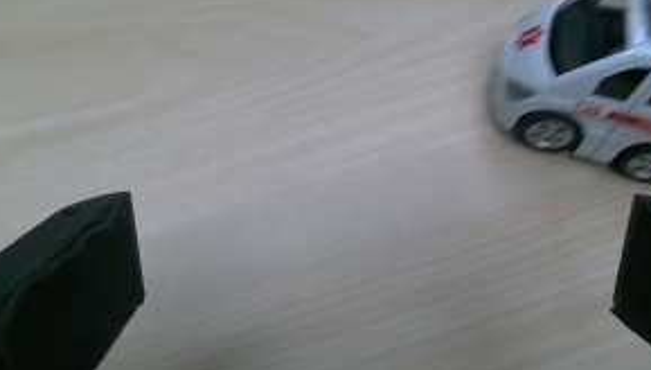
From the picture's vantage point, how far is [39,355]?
62 mm

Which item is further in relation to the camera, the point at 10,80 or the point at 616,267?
the point at 10,80

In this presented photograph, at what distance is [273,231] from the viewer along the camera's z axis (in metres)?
0.130

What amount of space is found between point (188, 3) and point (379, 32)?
0.066 m

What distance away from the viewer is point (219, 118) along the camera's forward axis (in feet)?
0.478

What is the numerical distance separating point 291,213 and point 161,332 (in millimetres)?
44

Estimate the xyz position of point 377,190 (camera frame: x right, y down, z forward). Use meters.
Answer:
(0.015, 0.002, 0.137)

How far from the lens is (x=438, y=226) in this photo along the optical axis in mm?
132

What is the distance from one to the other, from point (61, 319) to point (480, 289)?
0.096 m

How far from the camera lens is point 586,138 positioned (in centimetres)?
13.3

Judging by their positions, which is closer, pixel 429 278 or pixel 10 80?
pixel 429 278

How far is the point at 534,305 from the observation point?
123mm

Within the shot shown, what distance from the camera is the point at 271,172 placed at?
13.8 centimetres

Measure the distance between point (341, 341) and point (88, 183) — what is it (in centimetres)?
8.1

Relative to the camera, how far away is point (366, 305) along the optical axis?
12.2cm

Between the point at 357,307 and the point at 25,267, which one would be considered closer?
the point at 25,267

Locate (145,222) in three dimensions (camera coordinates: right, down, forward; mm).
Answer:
(-48, 10, 130)

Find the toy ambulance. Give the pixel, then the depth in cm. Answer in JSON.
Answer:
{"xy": [640, 73], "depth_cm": 11.4}
